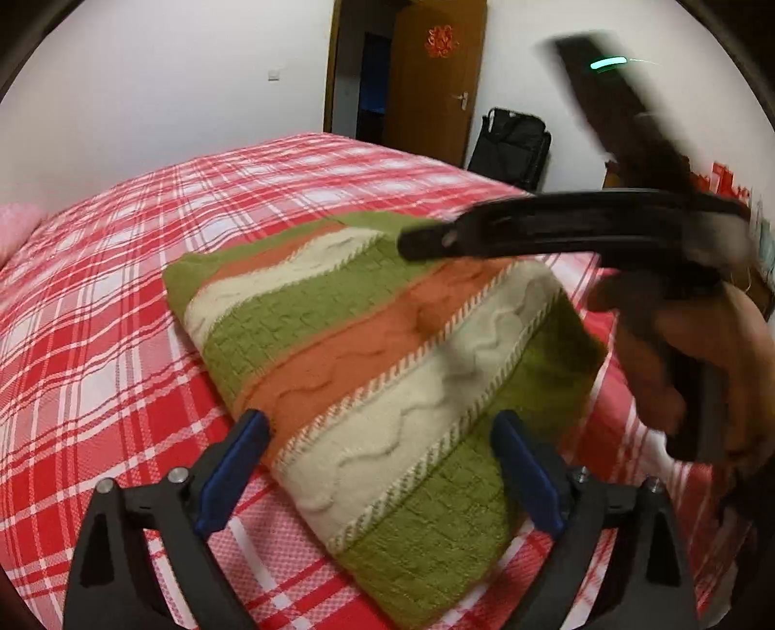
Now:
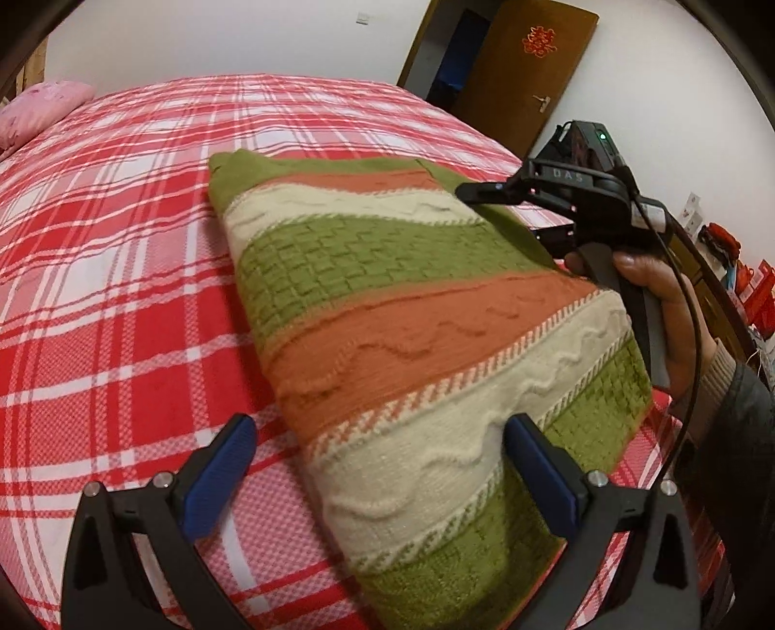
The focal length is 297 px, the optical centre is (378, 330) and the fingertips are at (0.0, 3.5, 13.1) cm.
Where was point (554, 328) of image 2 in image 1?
[459, 324]
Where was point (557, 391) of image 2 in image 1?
[484, 375]
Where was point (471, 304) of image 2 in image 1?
[369, 331]
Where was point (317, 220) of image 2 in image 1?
[239, 308]
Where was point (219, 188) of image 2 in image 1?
[172, 301]
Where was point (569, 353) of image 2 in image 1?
[484, 339]
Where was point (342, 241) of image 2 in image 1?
[258, 319]
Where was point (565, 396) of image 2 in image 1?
[497, 374]
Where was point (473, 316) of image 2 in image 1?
[372, 340]
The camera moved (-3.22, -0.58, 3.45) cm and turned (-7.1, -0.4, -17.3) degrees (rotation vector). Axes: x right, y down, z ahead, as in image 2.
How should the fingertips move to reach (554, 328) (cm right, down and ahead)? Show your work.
Match in image 1: (459, 324)
Lens distortion: too large to triangulate
Estimated depth ≈ 12.2 cm
Right of the camera ≈ 8.3 cm
Down from the camera ≈ -0.1 cm
From the fingertips = (right, down, depth) - fingertips = (8.3, -0.1, 12.2) - (0.0, 3.5, 13.1) = (8.3, -3.6, -0.9) cm
If I closed now, would that point be between the fingertips? no
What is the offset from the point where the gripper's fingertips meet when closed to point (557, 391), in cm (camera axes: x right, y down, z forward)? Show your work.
Match in image 1: (484, 375)
Lens distortion: too large to triangulate
Estimated depth ≈ 11.3 cm
Right of the camera ≈ 8.0 cm
Down from the camera ≈ 2.7 cm
From the fingertips = (right, down, depth) - fingertips = (8.0, 2.7, 11.3) - (0.0, 3.5, 13.1) = (8.0, -0.8, -1.8) cm
If I closed now, would that point be between the fingertips? no
